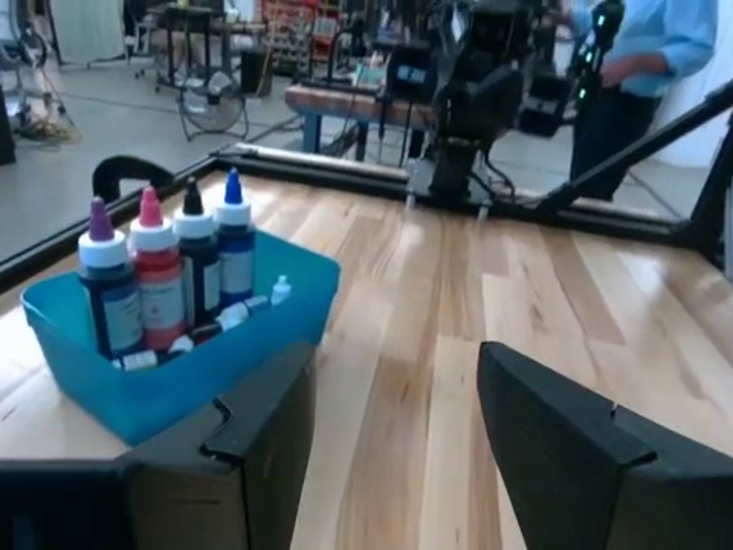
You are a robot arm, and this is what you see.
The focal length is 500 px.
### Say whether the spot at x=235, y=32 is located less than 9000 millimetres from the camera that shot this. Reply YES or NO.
YES.

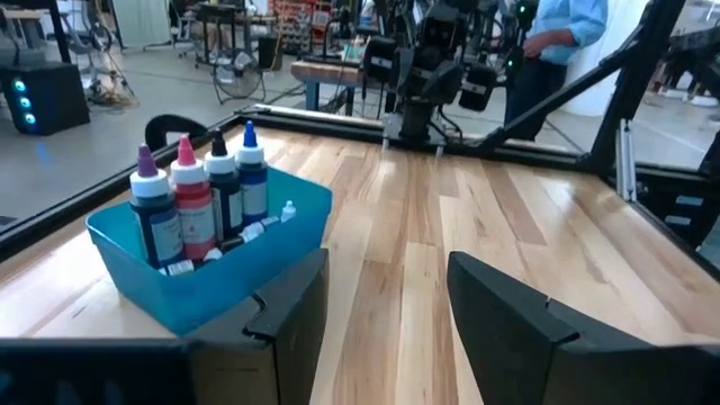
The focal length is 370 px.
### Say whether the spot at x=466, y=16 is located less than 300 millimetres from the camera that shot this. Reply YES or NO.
NO.

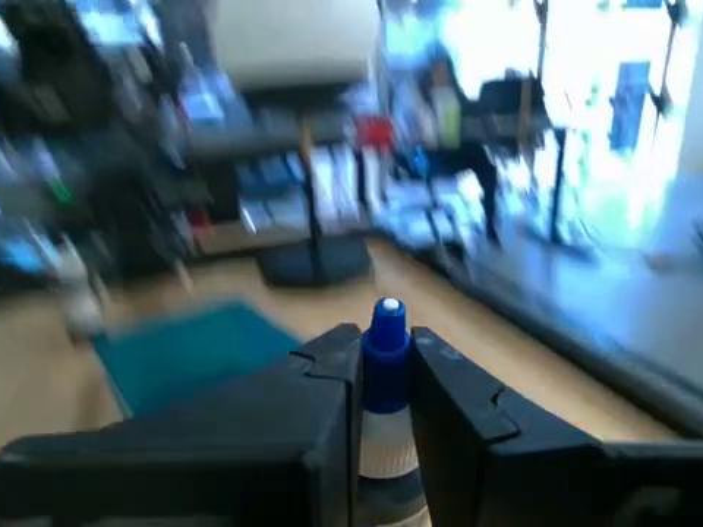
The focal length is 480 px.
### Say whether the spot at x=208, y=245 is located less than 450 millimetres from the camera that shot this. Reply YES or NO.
NO.

